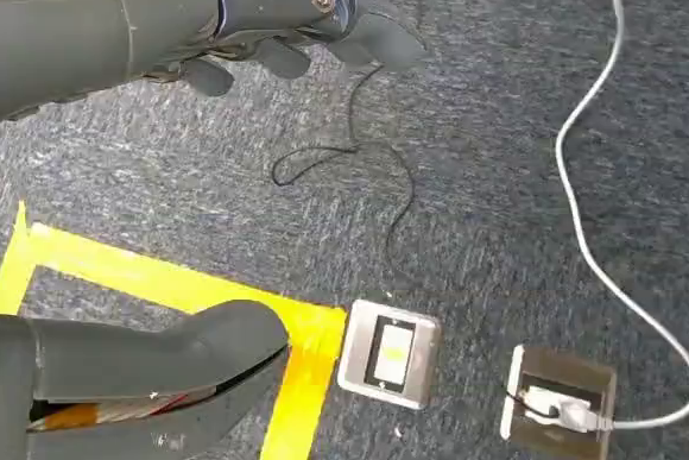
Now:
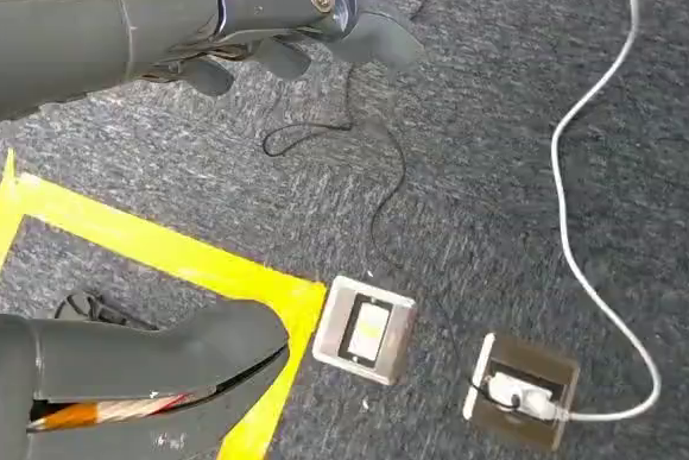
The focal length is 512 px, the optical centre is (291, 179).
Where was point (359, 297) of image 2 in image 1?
[380, 320]
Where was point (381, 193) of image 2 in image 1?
[393, 212]
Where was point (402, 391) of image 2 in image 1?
[434, 415]
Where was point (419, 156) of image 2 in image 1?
[427, 173]
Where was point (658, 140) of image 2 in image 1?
[660, 138]
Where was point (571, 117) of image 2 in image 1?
[572, 122]
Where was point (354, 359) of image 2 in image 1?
[381, 385]
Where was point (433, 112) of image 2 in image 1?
[435, 130]
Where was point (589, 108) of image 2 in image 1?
[588, 113]
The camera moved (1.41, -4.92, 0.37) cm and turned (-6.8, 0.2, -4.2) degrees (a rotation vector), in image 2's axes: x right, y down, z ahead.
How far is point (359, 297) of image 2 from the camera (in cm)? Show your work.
In image 1: (380, 320)
Lens distortion: small
Without the rotation = (380, 320) rotated by (6.8, -0.2, 4.2) degrees = (368, 262)
Parallax in y = 262 - 297 = -35 px
Pixels from centre = 262 - 179 = 83 px
Depth = (focal length * move down - pixels from centre * move ahead) / parallax = (512 * (-4.92) - 83 * 0.37) / (-35) = (-2519.04 - 30.71) / (-35) = -2549.75 / (-35) = 72.8 cm
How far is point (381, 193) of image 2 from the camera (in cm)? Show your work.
In image 1: (393, 212)
Lens distortion: small
Without the rotation = (393, 212) rotated by (6.8, -0.2, 4.2) degrees = (391, 159)
Parallax in y = 159 - 193 = -34 px
Pixels from centre = 159 - 179 = -20 px
Depth = (focal length * move down - pixels from centre * move ahead) / parallax = (512 * (-4.92) - (-20) * 0.37) / (-34) = (-2519.04 - (-7.4)) / (-34) = -2511.64 / (-34) = 73.9 cm
